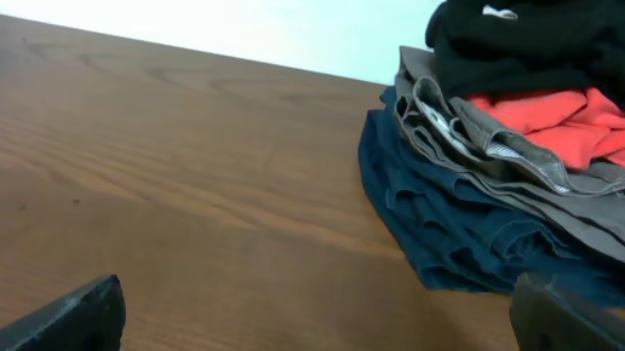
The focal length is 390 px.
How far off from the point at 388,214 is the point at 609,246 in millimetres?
154

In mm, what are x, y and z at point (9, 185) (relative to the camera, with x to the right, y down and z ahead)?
(-261, 9, 336)

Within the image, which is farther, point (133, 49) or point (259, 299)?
point (133, 49)

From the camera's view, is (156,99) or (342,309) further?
(156,99)

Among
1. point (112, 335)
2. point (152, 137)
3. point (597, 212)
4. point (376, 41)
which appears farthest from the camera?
point (376, 41)

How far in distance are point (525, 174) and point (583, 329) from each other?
225 mm

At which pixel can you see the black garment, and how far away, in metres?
(561, 26), 0.284 metres

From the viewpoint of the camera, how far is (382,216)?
1.132 feet

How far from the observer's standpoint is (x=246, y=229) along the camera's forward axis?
1.065ft

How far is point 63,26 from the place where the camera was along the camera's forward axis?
65.8cm

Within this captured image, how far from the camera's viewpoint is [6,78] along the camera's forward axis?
1.600 ft

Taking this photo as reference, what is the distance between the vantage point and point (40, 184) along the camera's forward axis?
0.342 m

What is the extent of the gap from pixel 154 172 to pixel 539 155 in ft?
1.054

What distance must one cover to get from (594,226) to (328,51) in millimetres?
422

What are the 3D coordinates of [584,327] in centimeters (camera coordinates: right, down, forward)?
(4.9, 2.8, 7.1)

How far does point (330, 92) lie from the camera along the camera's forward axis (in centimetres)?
55.0

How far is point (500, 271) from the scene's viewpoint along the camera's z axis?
28.2 centimetres

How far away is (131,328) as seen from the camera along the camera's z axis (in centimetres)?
24.6
